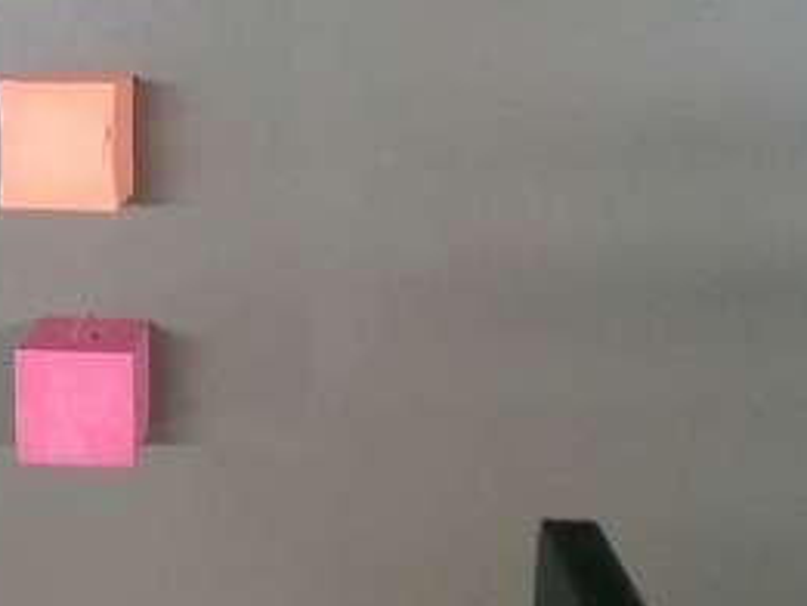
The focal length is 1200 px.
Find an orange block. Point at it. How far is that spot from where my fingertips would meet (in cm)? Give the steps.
Where the fingertips would meet: pixel (184, 587), depth: about 16.4 cm
Orange block: pixel (60, 122), depth: about 57.9 cm
Ahead = object depth - fingertip depth = 57.9 - 16.4 = 41.5 cm
Right of the fingertips: about -8.6 cm
Down from the fingertips: about -6.8 cm
Total distance = sqrt(ahead^2 + right^2 + down^2) = sqrt(41.5^2 + (-8.6)^2 + (-6.8)^2) = 42.9 cm
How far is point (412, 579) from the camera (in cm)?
66.3
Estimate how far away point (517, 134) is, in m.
0.63
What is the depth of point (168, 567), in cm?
66.6
